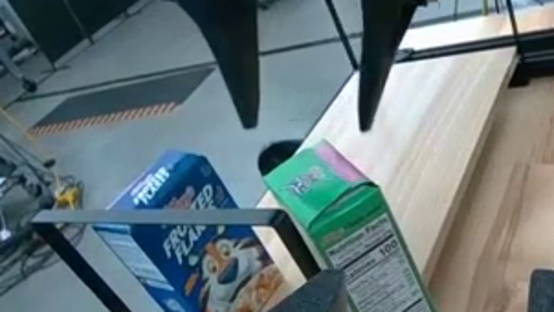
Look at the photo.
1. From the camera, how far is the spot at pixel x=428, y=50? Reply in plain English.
The range from the camera to the spot at pixel x=428, y=50 is 73 centimeters.
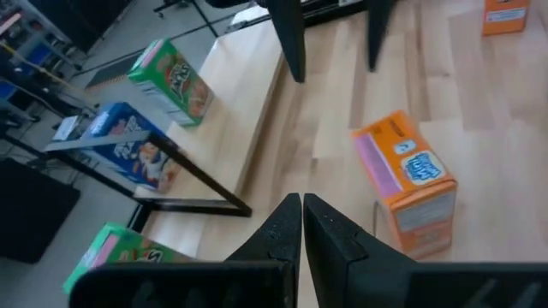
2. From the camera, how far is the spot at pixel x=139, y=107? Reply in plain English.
The range from the camera to the spot at pixel x=139, y=107 is 271 centimeters.
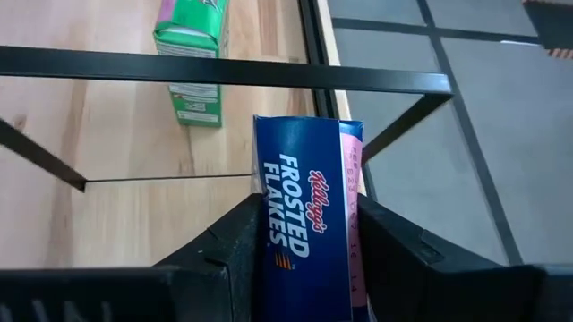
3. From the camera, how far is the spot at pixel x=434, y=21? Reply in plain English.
The range from the camera to the spot at pixel x=434, y=21 is 177 centimeters.
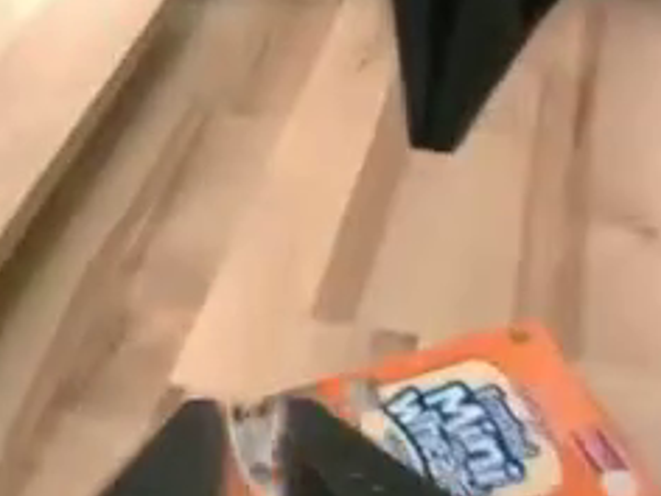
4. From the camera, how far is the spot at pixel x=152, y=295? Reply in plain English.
The range from the camera to the spot at pixel x=152, y=295 is 38 centimeters.
